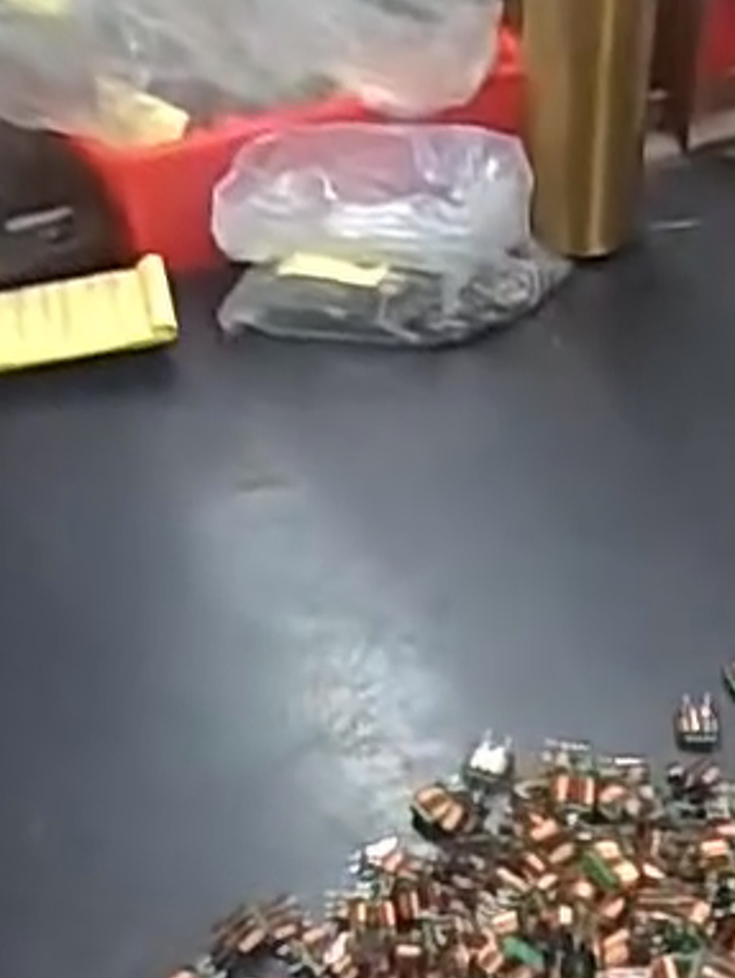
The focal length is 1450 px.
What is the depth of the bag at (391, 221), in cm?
72.1
